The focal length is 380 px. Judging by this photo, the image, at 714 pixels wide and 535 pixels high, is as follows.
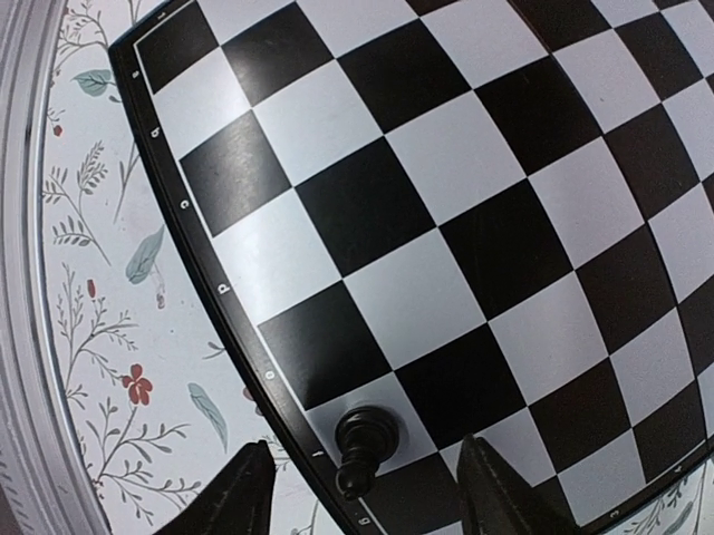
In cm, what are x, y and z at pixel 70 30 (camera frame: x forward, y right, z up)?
(14.5, -16.5, 13.5)

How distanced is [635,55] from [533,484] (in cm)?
15.5

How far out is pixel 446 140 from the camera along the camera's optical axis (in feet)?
0.350

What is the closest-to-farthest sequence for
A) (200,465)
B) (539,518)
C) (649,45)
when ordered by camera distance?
(539,518) → (649,45) → (200,465)

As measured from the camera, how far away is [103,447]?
5.83 inches

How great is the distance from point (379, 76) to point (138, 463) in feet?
0.636

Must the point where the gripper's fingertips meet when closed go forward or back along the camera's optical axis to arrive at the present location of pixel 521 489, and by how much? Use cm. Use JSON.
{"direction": "back", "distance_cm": 2.8}

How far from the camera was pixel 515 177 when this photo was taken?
104 millimetres

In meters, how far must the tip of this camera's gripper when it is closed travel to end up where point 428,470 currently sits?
0.031

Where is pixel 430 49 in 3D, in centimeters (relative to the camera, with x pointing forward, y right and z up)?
(10.6, 2.3, 6.8)

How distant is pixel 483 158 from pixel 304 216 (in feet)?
0.185

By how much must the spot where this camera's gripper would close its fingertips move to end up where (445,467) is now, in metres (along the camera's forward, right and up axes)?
(0.016, 0.027, -0.013)

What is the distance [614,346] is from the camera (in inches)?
3.99

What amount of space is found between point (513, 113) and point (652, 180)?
0.053 metres

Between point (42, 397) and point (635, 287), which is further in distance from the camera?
point (42, 397)

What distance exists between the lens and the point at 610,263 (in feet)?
0.331

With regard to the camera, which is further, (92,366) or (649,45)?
(92,366)

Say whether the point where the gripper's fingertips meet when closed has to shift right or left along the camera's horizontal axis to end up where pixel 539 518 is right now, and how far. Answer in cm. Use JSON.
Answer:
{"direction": "right", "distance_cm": 3.2}

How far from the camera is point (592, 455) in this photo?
0.103 metres

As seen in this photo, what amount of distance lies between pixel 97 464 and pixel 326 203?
182 mm

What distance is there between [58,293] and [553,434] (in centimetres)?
22.1

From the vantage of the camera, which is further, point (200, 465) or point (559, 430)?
point (200, 465)

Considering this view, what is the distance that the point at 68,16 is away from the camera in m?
0.146

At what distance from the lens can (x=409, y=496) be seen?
0.366 ft

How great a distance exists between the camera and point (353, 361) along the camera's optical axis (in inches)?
4.41

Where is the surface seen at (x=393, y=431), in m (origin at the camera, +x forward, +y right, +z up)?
(0.110, 0.011, -0.051)

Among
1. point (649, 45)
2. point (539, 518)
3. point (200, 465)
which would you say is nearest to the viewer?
point (539, 518)
